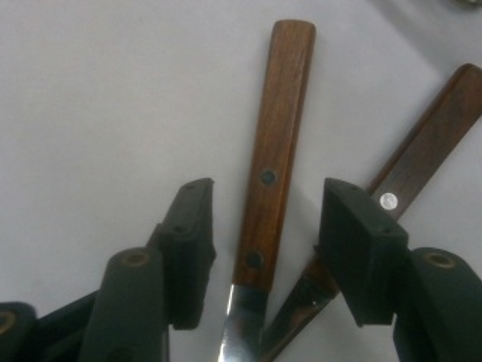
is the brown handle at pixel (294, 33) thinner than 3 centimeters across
Yep
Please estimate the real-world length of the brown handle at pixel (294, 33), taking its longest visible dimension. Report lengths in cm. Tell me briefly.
Estimated 9.6 centimeters.
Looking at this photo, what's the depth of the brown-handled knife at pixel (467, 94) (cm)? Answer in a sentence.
It's 11.5 centimeters away.
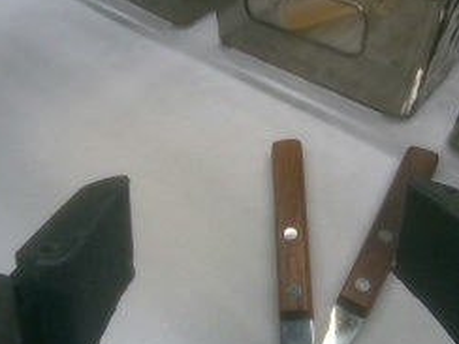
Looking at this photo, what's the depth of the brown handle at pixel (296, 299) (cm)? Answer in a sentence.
It's 16.3 centimeters away.
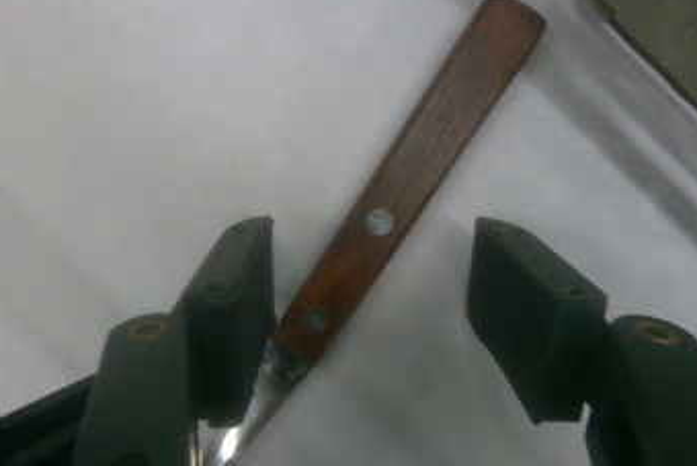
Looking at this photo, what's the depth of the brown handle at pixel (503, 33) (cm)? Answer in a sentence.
It's 10.2 centimeters away.
